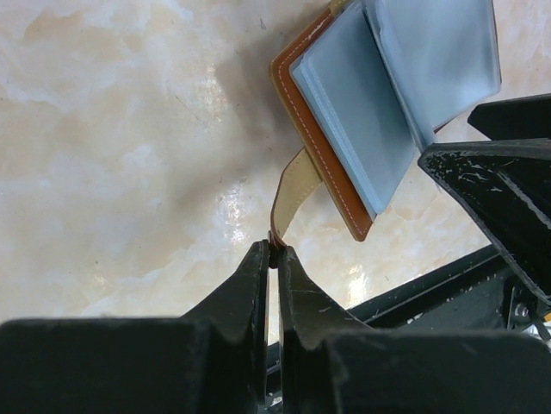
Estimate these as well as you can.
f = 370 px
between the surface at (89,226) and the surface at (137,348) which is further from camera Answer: The surface at (89,226).
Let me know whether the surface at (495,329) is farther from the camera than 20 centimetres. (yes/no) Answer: Yes.
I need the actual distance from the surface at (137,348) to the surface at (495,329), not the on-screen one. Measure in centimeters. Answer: 41.7 centimetres.
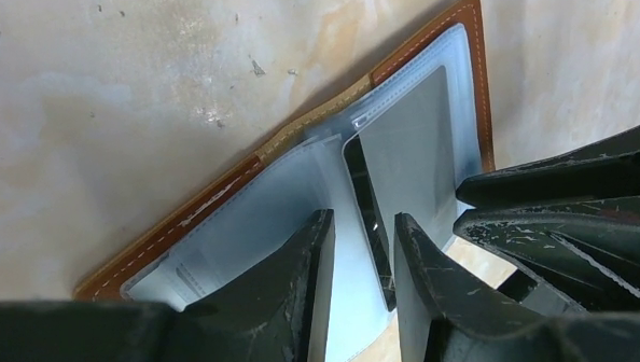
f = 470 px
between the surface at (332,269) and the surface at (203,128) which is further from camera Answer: The surface at (332,269).
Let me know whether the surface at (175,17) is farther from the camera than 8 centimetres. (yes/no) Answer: Yes.
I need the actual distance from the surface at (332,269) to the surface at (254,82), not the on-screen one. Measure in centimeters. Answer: 6.4 centimetres.
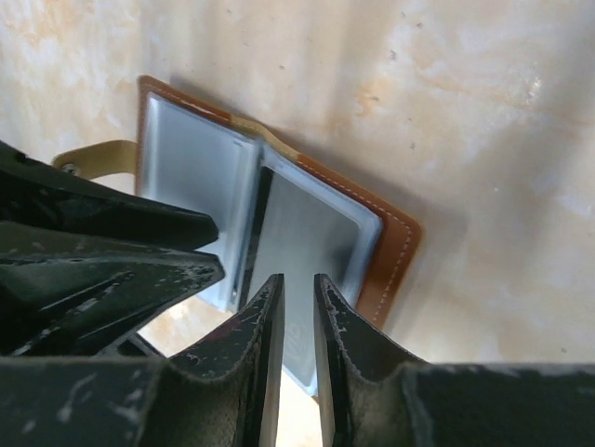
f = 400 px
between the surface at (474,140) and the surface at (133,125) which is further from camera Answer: The surface at (133,125).
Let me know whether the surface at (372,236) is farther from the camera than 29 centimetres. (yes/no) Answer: No.
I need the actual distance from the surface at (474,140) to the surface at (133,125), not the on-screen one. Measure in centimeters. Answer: 18.9 centimetres.
